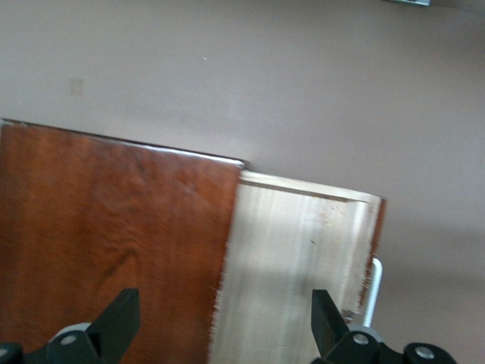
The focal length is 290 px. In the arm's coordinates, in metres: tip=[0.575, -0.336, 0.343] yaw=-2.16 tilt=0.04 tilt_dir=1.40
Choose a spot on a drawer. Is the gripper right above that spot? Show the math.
Drawer: pixel (295, 251)
Going straight down, the gripper lands at: (243, 213)
Offset right in the image ≈ 0.069 m
Offset up in the image ≈ -0.053 m
Image right, in the arm's axes = (cos(yaw), sin(yaw)) = (cos(-2.16), sin(-2.16)) = (-0.556, -0.831)
Image up, in the arm's axes = (-sin(yaw), cos(yaw)) = (0.831, -0.556)
Move = offset right × image right + offset up × image up = 0.069 × (-0.556, -0.831) + (-0.053) × (0.831, -0.556) = (-0.082, -0.028) m
Goal = tip + move = (0.575, -0.336) + (-0.082, -0.028) = (0.493, -0.364) m
Distance to move = √((-0.082)² + (-0.028)²) = 0.087 m
Lined up (within 0.02 m)? 0.087 ≥ 0.02, so no
